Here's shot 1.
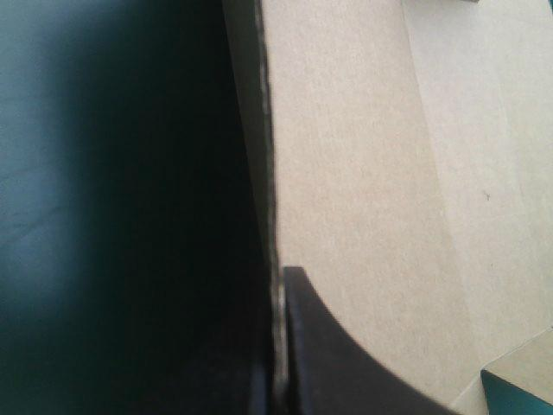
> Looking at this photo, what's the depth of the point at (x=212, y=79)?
Close to 20.8 centimetres.
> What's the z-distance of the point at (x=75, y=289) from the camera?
It's roughly 16.2 centimetres from the lens.
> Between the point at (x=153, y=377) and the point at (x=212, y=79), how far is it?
Roughly 13.4 centimetres.
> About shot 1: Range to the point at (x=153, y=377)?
The point at (x=153, y=377) sits about 17.1 centimetres away.
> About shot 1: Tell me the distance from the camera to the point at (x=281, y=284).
The camera is 10.5 centimetres from the point at (x=281, y=284).
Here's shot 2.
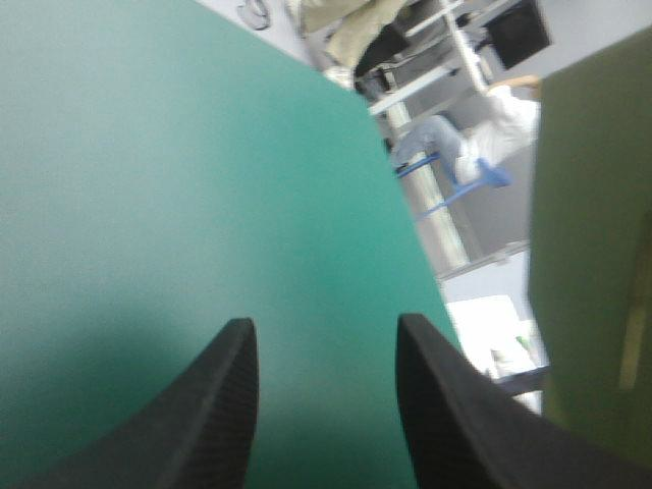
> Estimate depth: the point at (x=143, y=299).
Maybe 29.4 centimetres.
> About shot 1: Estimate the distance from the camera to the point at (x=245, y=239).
The camera is 20.5 centimetres from the point at (x=245, y=239).
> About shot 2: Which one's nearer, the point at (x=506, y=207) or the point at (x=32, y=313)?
The point at (x=32, y=313) sits closer.
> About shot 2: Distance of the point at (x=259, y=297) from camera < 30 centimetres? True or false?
False
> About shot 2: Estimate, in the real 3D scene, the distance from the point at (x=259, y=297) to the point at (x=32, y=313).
My estimate is 17.1 centimetres.
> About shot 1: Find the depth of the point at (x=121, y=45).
Roughly 18.5 centimetres.
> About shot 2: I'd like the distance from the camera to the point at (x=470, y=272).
Somewhere near 221.9 centimetres.
